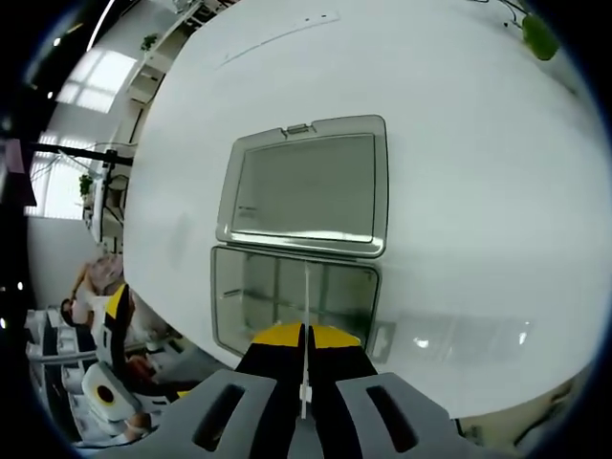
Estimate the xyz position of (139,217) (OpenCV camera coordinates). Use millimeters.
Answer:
(-458, -44, 412)

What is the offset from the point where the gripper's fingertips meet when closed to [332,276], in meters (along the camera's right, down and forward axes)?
(0.019, -0.022, 0.058)

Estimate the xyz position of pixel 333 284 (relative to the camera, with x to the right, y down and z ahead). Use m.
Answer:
(0.024, 0.047, 0.183)

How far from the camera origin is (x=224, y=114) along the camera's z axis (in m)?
0.266

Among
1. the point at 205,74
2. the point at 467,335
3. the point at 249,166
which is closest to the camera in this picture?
the point at 467,335

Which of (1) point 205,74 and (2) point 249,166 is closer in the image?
(2) point 249,166

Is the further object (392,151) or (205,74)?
(205,74)

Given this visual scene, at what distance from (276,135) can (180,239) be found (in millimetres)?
243

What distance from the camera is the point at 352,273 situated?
0.176m

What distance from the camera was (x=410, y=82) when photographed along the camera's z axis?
15.1 cm

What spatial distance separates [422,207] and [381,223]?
5.3cm

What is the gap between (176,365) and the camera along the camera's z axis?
0.238 metres

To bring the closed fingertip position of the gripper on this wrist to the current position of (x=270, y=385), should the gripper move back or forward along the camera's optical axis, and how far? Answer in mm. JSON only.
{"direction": "back", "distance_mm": 73}

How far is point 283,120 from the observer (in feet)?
0.705

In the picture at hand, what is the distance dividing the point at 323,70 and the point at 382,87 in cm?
8.3

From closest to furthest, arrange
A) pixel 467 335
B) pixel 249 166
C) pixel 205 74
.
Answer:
1. pixel 467 335
2. pixel 249 166
3. pixel 205 74

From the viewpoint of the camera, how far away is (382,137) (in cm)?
13.9

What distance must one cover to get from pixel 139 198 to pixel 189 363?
0.459 meters

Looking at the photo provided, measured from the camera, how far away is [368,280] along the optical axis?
169 millimetres

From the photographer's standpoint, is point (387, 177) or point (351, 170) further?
point (351, 170)

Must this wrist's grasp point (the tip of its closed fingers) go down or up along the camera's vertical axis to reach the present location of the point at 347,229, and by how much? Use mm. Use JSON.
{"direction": "up", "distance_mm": 65}

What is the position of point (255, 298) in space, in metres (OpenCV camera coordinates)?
(-0.059, 0.075, 0.220)

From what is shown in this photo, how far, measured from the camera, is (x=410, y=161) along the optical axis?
0.514 ft

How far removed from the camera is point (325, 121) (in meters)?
0.159

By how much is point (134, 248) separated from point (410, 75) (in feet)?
2.327

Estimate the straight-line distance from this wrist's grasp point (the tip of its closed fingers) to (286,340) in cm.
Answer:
4.3

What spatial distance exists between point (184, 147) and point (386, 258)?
0.389 meters
